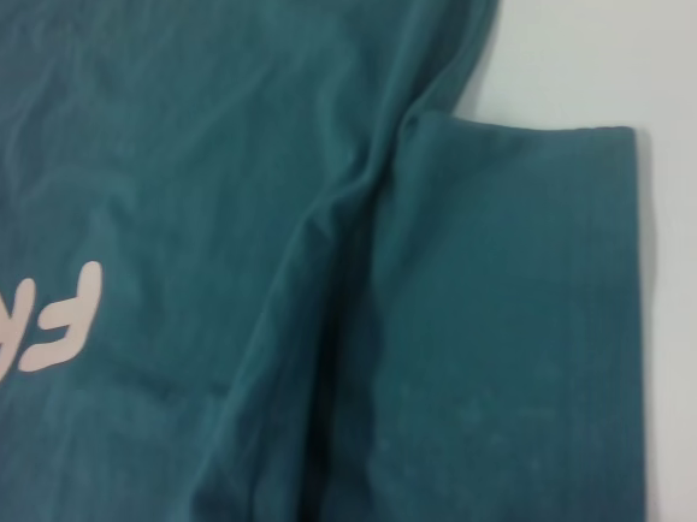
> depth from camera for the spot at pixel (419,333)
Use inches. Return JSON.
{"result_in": 8.9}
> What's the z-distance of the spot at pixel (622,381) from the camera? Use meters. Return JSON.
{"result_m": 0.198}
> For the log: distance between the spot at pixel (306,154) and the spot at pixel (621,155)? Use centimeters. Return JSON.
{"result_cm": 11.1}
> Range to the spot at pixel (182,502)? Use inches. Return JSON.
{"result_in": 9.3}
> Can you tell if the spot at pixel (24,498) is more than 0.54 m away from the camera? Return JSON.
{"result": false}
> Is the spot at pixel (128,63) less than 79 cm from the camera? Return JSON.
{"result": true}
